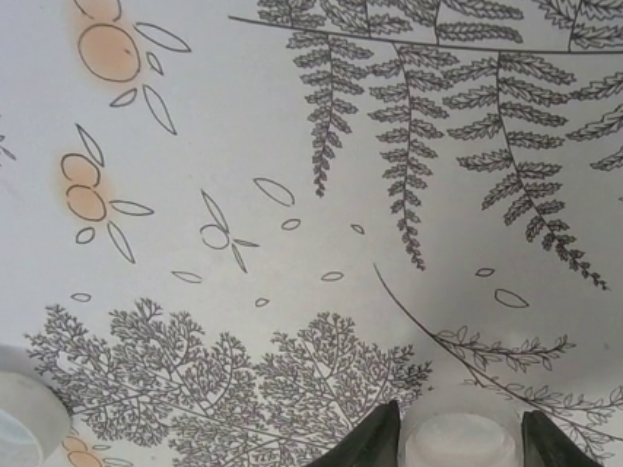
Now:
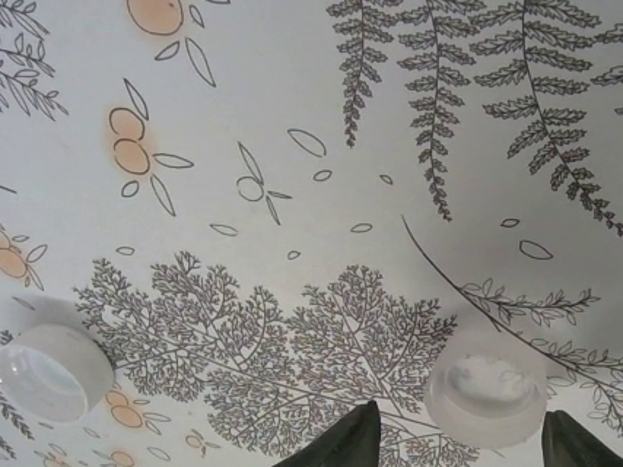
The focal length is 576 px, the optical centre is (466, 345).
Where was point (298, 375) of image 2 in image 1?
[268, 420]
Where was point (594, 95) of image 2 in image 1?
[569, 150]
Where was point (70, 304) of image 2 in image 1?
[21, 350]
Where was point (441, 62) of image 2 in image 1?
[413, 114]
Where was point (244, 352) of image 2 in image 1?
[210, 397]
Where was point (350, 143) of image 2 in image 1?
[320, 193]
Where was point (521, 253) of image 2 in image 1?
[496, 301]
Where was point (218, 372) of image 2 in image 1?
[183, 418]
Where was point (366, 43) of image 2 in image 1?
[336, 94]
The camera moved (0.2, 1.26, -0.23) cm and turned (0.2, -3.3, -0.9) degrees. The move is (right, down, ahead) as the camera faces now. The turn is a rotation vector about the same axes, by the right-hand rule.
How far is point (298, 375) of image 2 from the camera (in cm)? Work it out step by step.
Same point in image 1: (268, 420)
Lens distortion: small
Without the rotation = (268, 420) rotated by (-0.2, 3.3, 0.9) degrees = (303, 418)
Shift in y = 418 - 375 = 43 px
Pixels from centre = 418 - 345 = 73 px
Depth = (focal length * move down - pixels from centre * move ahead) / shift = (576 * 1.26 - 73 * (-0.23)) / 43 = (725.76 - (-16.79)) / 43 = 742.55 / 43 = 17.3 cm
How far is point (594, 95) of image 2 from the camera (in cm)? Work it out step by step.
Same point in image 1: (569, 150)
Lens distortion: small
Without the rotation = (569, 150) rotated by (-0.2, 3.3, 0.9) degrees = (607, 152)
Shift in y = 152 - 95 = 57 px
Pixels from centre = 152 - 345 = -193 px
Depth = (focal length * move down - pixels from centre * move ahead) / shift = (576 * 1.26 - (-193) * (-0.23)) / 57 = (725.76 - 44.39) / 57 = 681.37 / 57 = 12.0 cm
